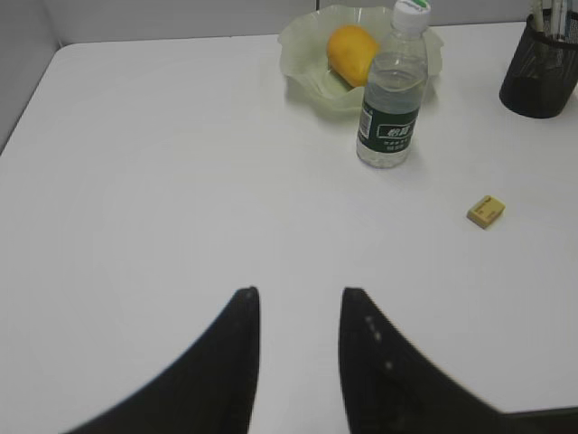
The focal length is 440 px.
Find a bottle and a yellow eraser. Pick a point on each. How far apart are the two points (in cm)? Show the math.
Bottle: pixel (398, 71), depth: about 41.4 cm
Yellow eraser: pixel (489, 208), depth: about 44.1 cm
Gap across the image: about 15.9 cm
Depth gap = 44.1 - 41.4 = 2.7 cm
Straight-line distance = sqrt(gap across the image^2 + depth gap^2) = sqrt(15.9^2 + 2.7^2) = 16.1 cm
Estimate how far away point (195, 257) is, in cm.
41.8
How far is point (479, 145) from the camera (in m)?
0.518
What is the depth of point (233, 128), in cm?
54.3
